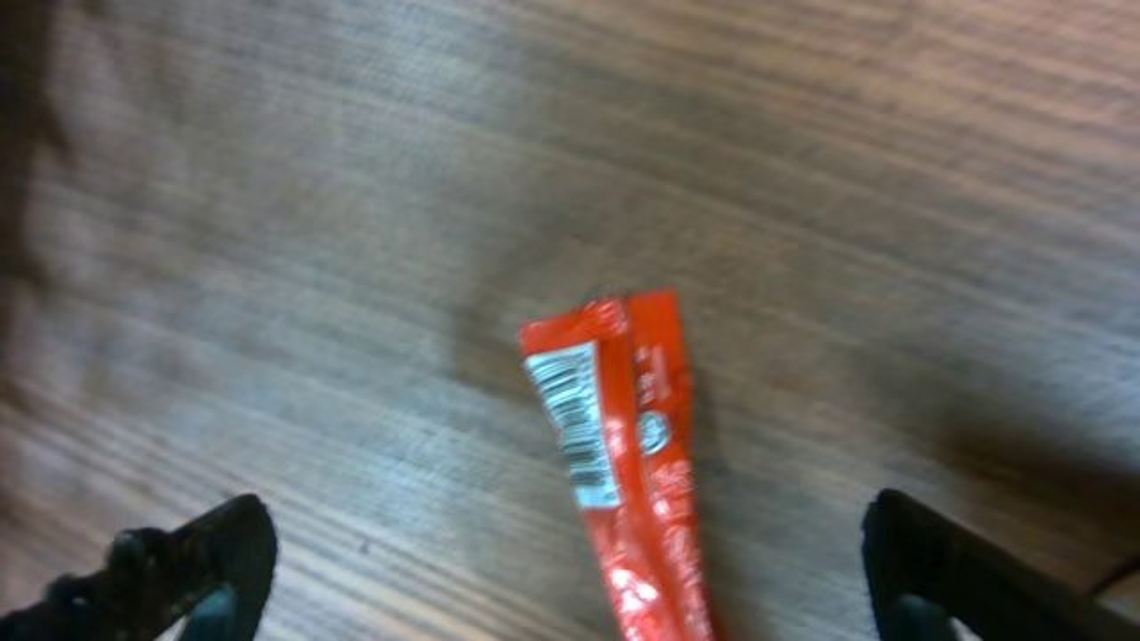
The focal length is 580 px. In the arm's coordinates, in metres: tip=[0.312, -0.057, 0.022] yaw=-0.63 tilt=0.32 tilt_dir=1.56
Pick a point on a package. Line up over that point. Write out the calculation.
Package: pixel (608, 367)
Spot straight below the gripper: (583, 476)
Offset right in the picture ≈ 0.003 m
Offset up in the picture ≈ 0.021 m
Picture right, in the arm's axes = (cos(yaw), sin(yaw)) = (cos(-0.63), sin(-0.63)) = (0.808, -0.589)
Picture up, in the arm's axes = (-sin(yaw), cos(yaw)) = (0.589, 0.808)
Move = offset right × picture right + offset up × picture up = 0.003 × (0.808, -0.589) + 0.021 × (0.589, 0.808) = (0.015, 0.015) m
Target = tip + move = (0.312, -0.057) + (0.015, 0.015) = (0.327, -0.042) m
Length of the move = √(0.015² + 0.015²) = 0.021 m
Lined up before the move (within 0.02 m)? 0.021 ≥ 0.02, so no
